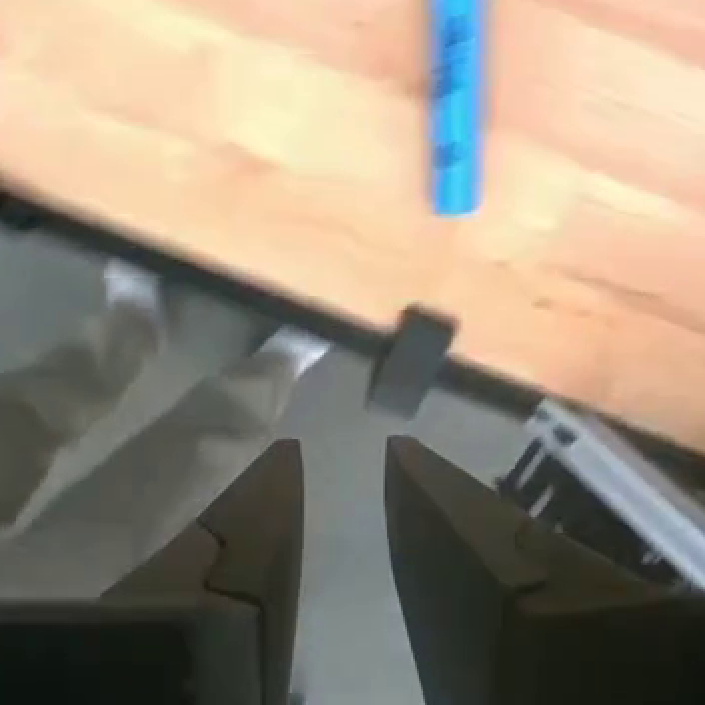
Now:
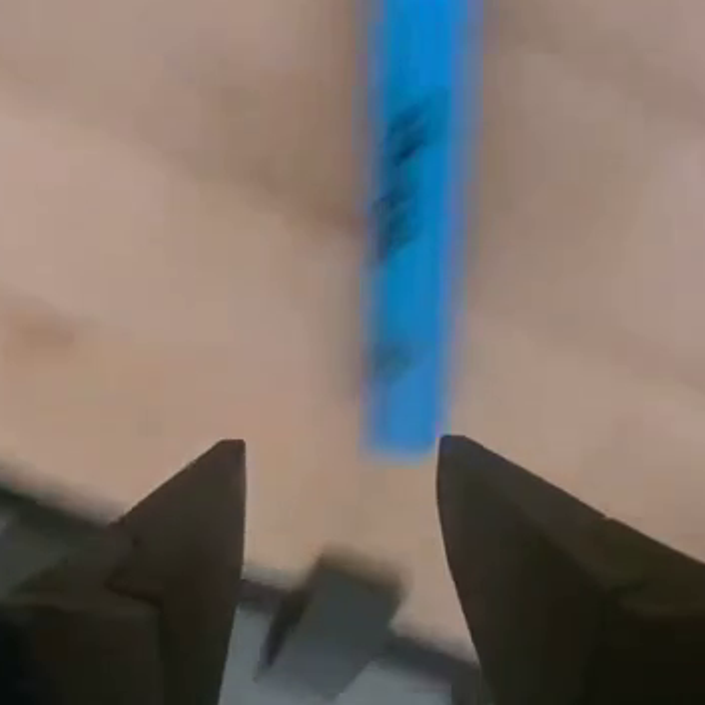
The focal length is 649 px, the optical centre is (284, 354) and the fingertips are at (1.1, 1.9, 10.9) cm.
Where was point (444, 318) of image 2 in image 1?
[475, 135]
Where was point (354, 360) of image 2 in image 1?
[422, 169]
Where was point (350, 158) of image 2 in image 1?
[416, 52]
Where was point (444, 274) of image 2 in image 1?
[470, 108]
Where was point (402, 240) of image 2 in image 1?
[445, 90]
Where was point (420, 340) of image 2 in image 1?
[459, 144]
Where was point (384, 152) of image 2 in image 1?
[439, 43]
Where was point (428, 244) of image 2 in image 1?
[460, 91]
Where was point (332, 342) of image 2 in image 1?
[410, 159]
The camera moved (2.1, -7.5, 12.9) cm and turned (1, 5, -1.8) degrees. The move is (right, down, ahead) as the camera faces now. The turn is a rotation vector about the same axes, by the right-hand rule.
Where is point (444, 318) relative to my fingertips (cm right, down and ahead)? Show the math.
Match in image 1: (475, 135)
Lens distortion: small
Corrected for the turn = (475, 135) rotated by (-1, -5, 1.8) degrees = (420, 157)
Shift in y = 157 − 318 = -161 px
Pixels from centre = 157 − 354 = -197 px
Depth = (focal length × move down − pixels from centre × move ahead) ÷ shift = (649 × (-7.5) − (-197) × 12.9) ÷ (-161) = (-4867.5 − (-2541.3)) ÷ (-161) = -2326.2 ÷ (-161) = 14.4 cm
Right of the camera = (x − centre x) × depth ÷ focal length = (444 − 284) × 14.4 ÷ 649 = 3.6 cm
Down from the camera = (y − centre y) × depth ÷ focal length = (318 − 354) × 14.4 ÷ 649 = -0.8 cm
From the fingertips = (right, down, depth) − fingertips = (3.6, -0.8, 14.4) − (1.1, 1.9, 10.9) = (2.5, -2.7, 3.5) cm
Between the fingers? no
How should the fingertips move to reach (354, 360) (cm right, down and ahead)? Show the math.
Match in image 1: (422, 169)
Lens distortion: small
Corrected for the turn = (422, 169) rotated by (-1, -5, 1.8) degrees = (369, 187)
Shift in y = 187 − 360 = -173 px
Pixels from centre = 187 − 354 = -167 px
Depth = (focal length × move down − pixels from centre × move ahead) ÷ shift = (649 × (-7.5) − (-167) × 12.9) ÷ (-173) = (-4867.5 − (-2154.3)) ÷ (-173) = -2713.2 ÷ (-173) = 15.7 cm
Right of the camera = (x − centre x) × depth ÷ focal length = (354 − 284) × 15.7 ÷ 649 = 1.7 cm
Down from the camera = (y − centre y) × depth ÷ focal length = (360 − 354) × 15.7 ÷ 649 = 0.1 cm
From the fingertips = (right, down, depth) − fingertips = (1.7, 0.1, 15.7) − (1.1, 1.9, 10.9) = (0.6, -1.8, 4.8) cm
Between the fingers? no
